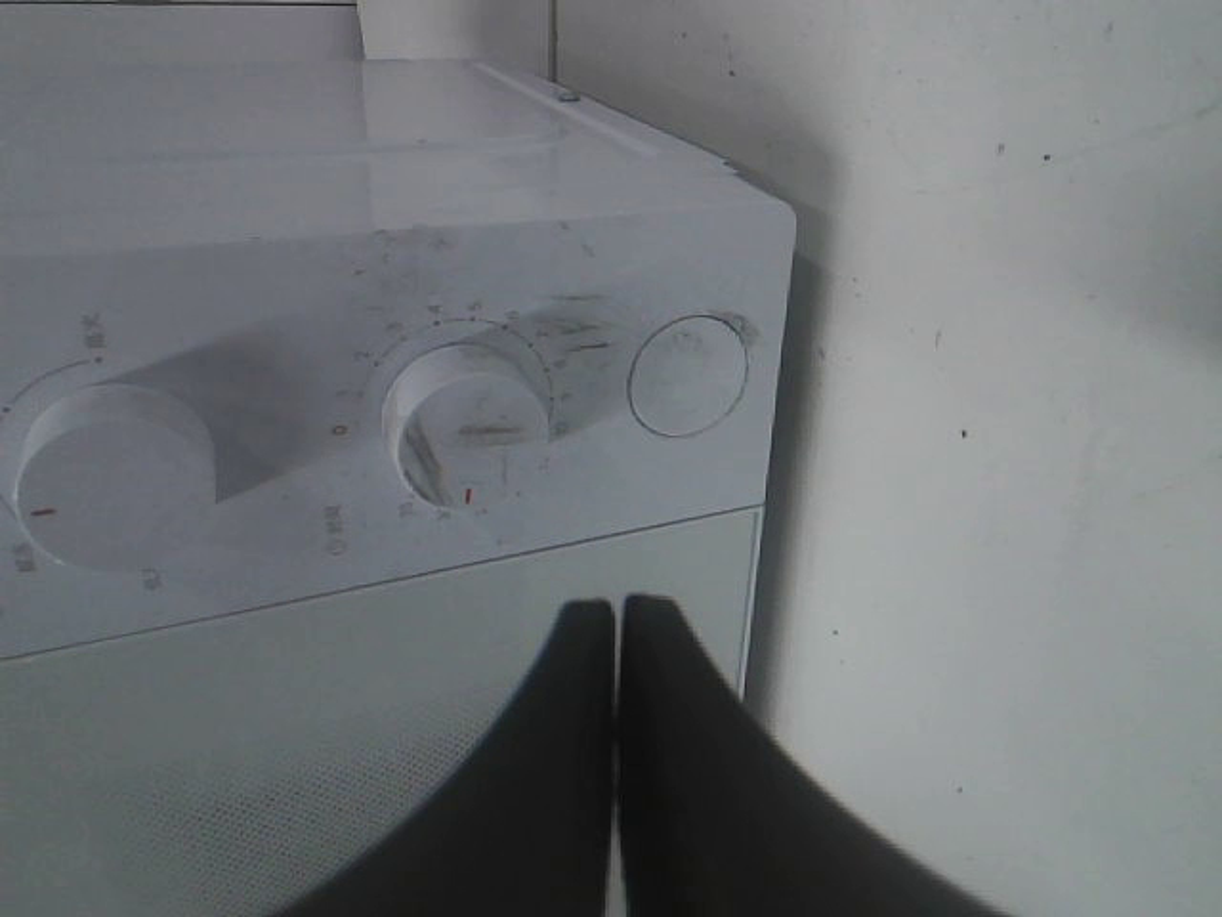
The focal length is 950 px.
The power knob at (464, 415) is approximately 3.8cm in width.
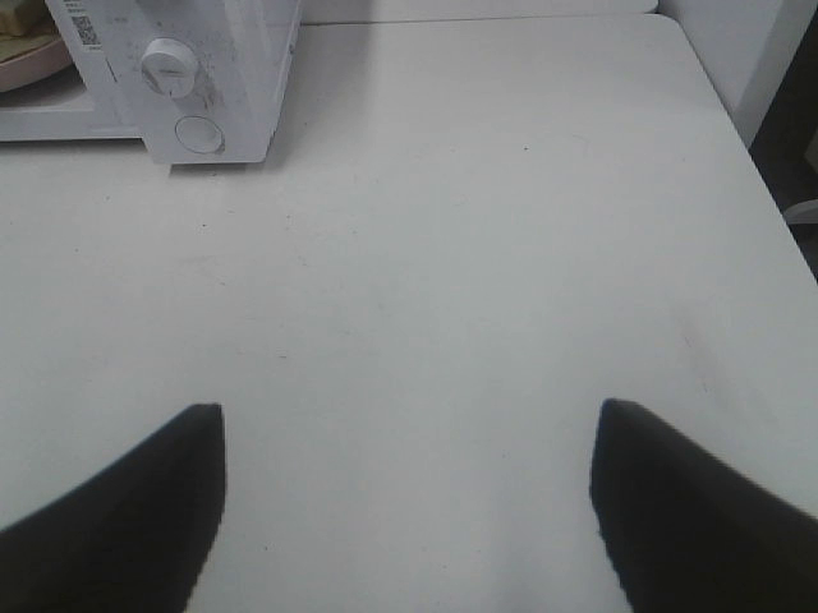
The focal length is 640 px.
The round button at (200, 134) is approximately 3.6cm in width.
